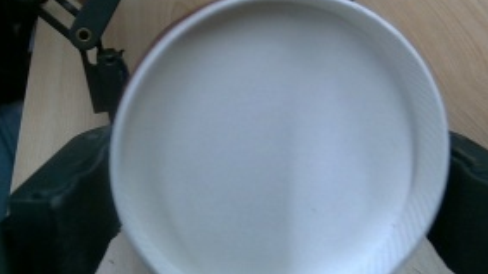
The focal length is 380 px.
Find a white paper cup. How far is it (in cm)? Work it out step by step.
Pixel: (278, 147)
Edges: (111, 154), (447, 154)
Apparent span = 447 − 111 = 336 px
Actual span ≈ 6.7 cm
Depth = focal length × actual span ÷ apparent span = 380 × 6.7 ÷ 336 = 7.6 cm
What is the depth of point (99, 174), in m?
0.078
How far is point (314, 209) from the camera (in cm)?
7.9
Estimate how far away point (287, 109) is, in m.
0.077
